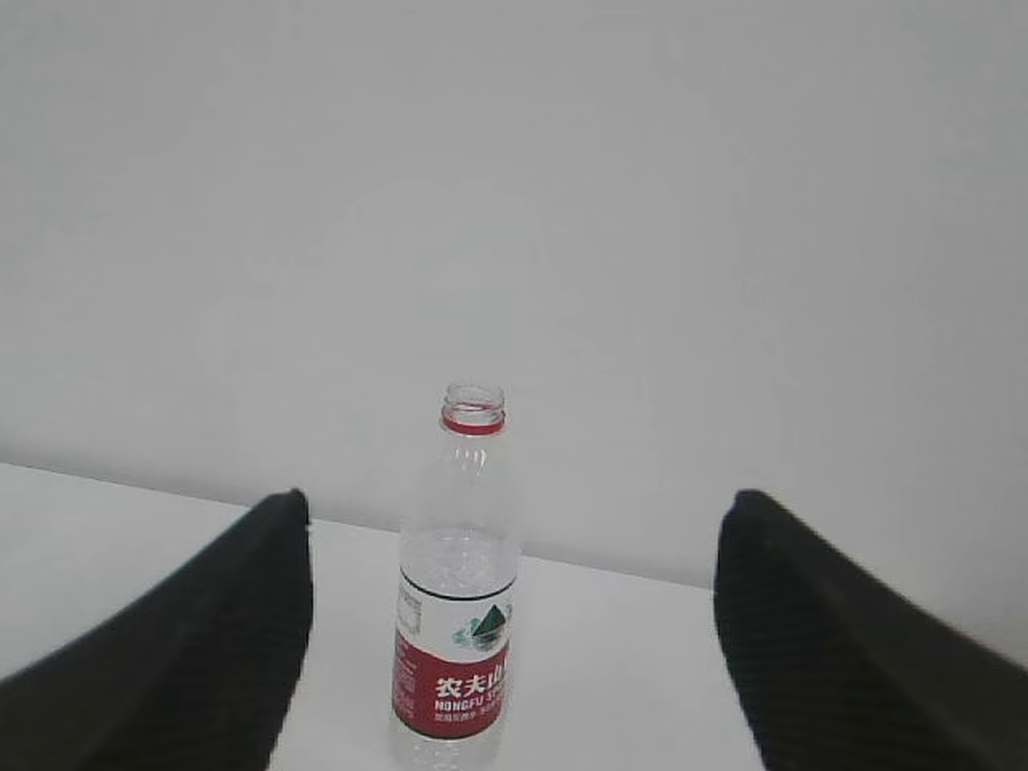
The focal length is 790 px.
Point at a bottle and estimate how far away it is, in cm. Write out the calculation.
Pixel: (458, 538)
Edge pixels: (400, 574), (514, 580)
Apparent size = √((514 − 400)² + (580 − 574)²) = 114 px
Actual size ≈ 5.8 cm
Distance = focal length × actual size ÷ apparent size = 790 × 5.8 ÷ 114 = 40.2 cm
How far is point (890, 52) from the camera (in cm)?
48.7
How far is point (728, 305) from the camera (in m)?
0.559
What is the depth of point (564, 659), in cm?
53.2
